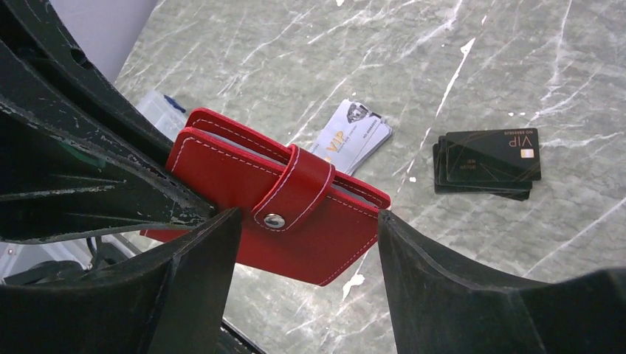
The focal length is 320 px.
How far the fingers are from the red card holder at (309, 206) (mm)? About 10 mm
